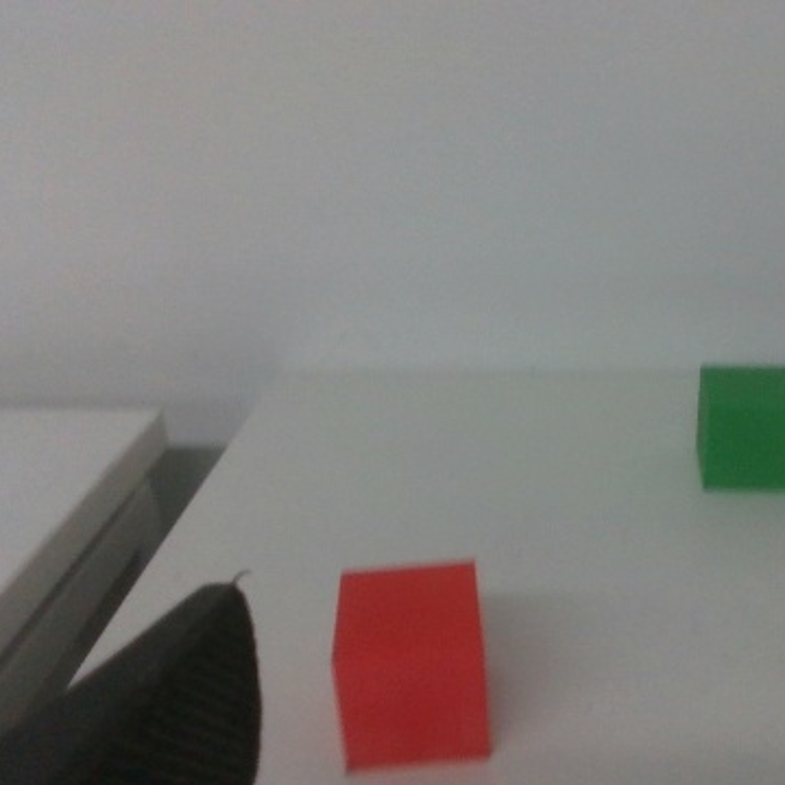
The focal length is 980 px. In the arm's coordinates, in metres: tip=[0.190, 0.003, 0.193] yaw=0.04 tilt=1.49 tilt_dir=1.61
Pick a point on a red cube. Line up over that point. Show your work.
Red cube: pixel (406, 646)
Spot straight below the gripper: below the picture
Offset right in the picture ≈ -0.045 m
Offset up in the picture ≈ 0.162 m
Picture right, in the arm's axes = (cos(yaw), sin(yaw)) = (cos(0.04), sin(0.04)) = (0.999, 0.040)
Picture up, in the arm's axes = (-sin(yaw), cos(yaw)) = (-0.040, 0.999)
Move = offset right × picture right + offset up × picture up = -0.045 × (0.999, 0.040) + 0.162 × (-0.040, 0.999) = (-0.051, 0.160) m
Goal = tip + move = (0.190, 0.003) + (-0.051, 0.160) = (0.139, 0.163) m
Length of the move = √((-0.051)² + 0.160²) = 0.168 m
Lined up already (within 0.02 m)? 0.168 ≥ 0.02, so no
